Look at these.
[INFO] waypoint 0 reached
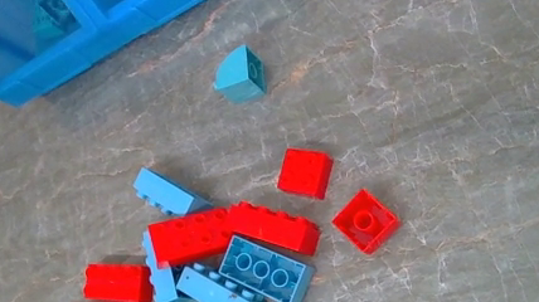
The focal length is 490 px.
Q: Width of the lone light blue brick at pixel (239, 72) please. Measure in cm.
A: approximately 4.1 cm
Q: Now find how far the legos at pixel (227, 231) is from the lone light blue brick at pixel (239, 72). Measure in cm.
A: approximately 12.6 cm
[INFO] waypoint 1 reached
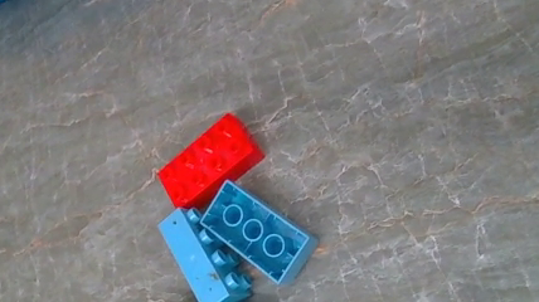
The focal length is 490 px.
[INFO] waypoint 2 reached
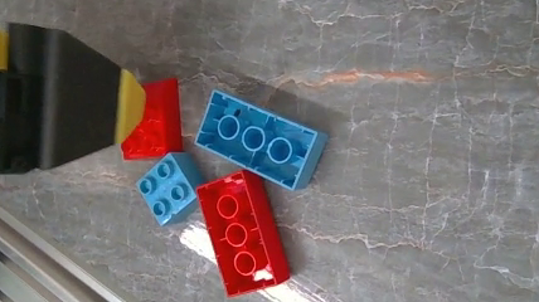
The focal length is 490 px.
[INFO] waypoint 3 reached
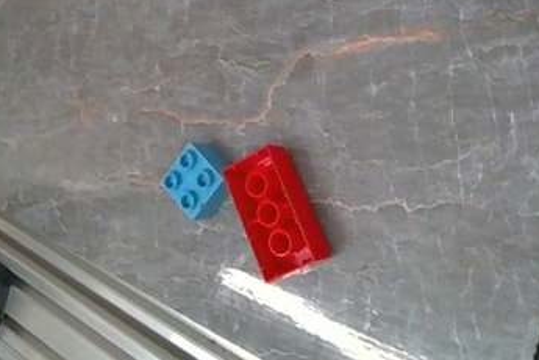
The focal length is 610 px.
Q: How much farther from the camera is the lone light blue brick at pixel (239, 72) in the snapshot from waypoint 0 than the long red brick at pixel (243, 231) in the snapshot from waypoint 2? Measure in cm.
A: 11.8 cm
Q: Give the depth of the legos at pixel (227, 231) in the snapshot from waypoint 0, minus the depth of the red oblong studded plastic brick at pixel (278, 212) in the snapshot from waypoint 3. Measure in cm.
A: 7.1 cm
